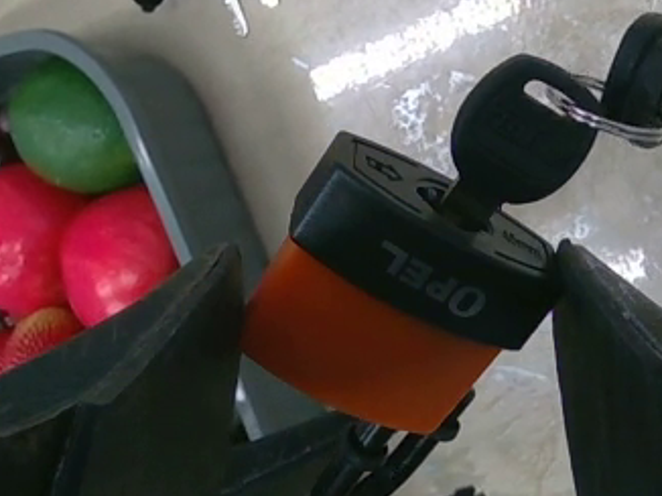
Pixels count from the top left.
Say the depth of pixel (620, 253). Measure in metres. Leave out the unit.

0.301

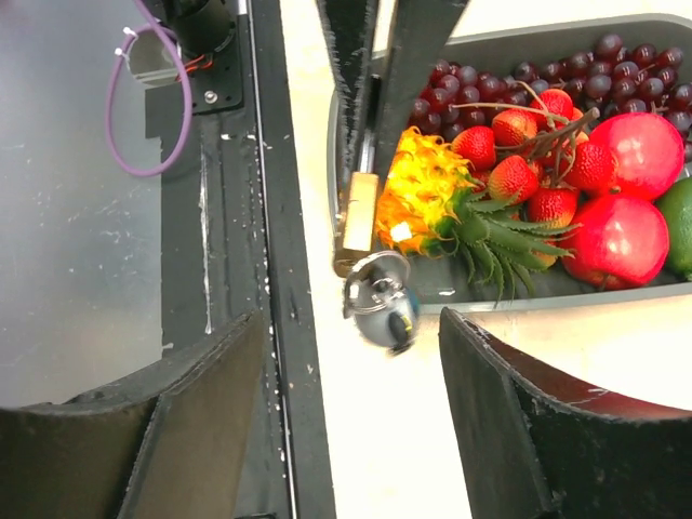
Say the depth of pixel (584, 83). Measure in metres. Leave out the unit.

0.390

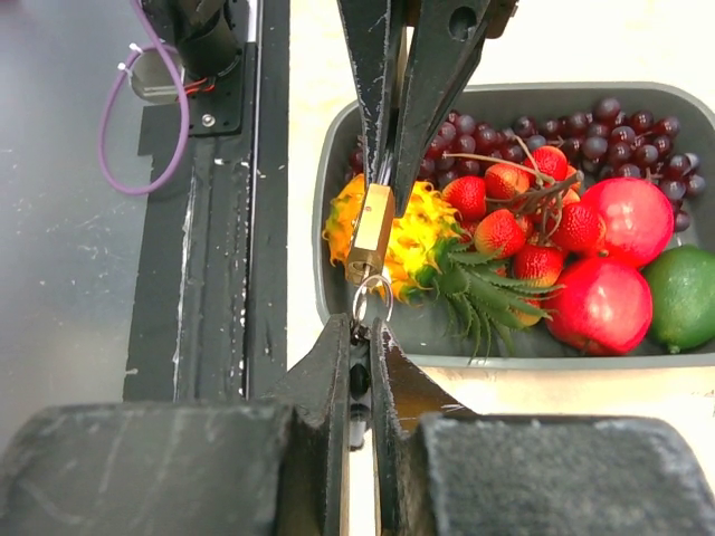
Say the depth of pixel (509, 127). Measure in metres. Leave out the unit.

0.436

